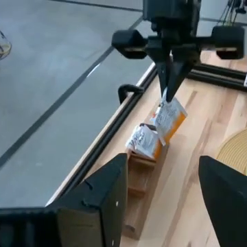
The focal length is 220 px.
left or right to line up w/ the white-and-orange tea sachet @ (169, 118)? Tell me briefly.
Right, that's it.
